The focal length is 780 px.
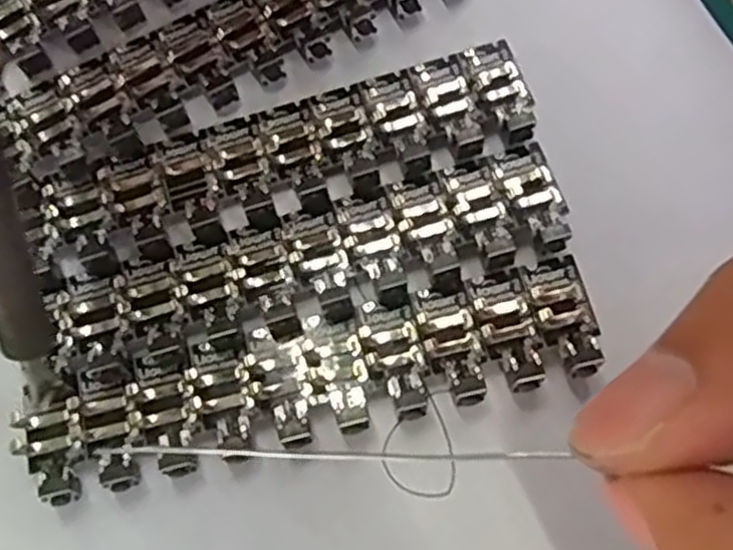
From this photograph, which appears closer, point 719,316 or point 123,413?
point 719,316

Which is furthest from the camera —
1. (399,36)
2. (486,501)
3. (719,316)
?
(399,36)

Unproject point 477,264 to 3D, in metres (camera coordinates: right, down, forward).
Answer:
(0.022, -0.002, 0.156)

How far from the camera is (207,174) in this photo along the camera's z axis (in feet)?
0.53

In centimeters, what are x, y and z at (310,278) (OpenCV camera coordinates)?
(-1.1, 0.1, 15.5)

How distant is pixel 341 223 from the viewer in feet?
0.52

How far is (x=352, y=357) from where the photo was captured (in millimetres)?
151

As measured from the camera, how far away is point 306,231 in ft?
0.52

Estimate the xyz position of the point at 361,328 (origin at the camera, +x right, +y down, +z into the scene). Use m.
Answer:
(-0.001, 0.011, 0.152)

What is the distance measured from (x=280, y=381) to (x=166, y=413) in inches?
0.88

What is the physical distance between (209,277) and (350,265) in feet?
0.09

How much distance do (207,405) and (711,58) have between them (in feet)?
0.42

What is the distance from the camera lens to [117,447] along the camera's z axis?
14.6 centimetres

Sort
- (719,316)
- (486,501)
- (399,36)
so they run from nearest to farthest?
(719,316)
(486,501)
(399,36)

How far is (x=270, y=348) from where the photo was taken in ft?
0.50

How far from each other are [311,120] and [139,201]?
3.9cm

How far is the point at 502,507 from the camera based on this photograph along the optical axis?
14.6cm

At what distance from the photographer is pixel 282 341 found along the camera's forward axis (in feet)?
0.50

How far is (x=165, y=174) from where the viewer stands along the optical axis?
160 mm

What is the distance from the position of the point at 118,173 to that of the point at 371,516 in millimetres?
85

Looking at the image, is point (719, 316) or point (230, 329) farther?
point (230, 329)

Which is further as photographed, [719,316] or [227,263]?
[227,263]

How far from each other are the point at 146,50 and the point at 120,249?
44 mm
